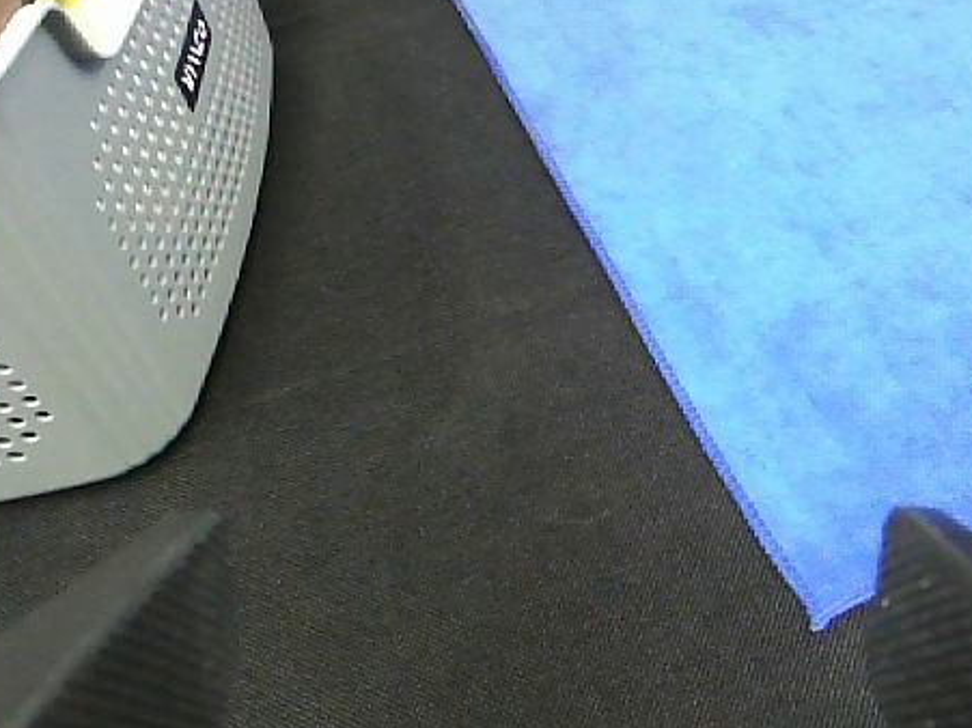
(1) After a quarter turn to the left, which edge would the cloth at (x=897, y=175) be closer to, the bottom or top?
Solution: top
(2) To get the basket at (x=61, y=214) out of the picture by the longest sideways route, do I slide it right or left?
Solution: right
